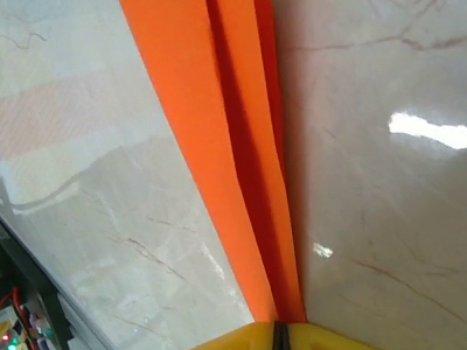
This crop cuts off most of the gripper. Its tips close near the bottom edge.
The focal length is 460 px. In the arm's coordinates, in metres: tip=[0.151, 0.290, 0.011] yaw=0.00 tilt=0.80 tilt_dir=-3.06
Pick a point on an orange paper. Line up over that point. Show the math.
Orange paper: pixel (223, 125)
Spot straight below the gripper: (294, 335)
Error right in the image ~ -0.011 m
Error up in the image ~ 0.047 m
Image right, in the arm's axes = (cos(yaw), sin(yaw)) = (cos(0.00), sin(0.00)) = (1.000, 0.000)
Image up, in the arm's axes = (-sin(yaw), cos(yaw)) = (0.000, 1.000)
Move = error right * image right + error up * image up = -0.011 * (1.000, 0.000) + 0.047 * (0.000, 1.000) = (-0.011, 0.047) m
Goal = tip + move = (0.151, 0.290) + (-0.011, 0.047) = (0.140, 0.337) m
Distance to move = sqrt((-0.011)**2 + 0.047**2) = 0.048 m
Lined up to begin with (within 0.02 m)? 0.048 >= 0.02, so no
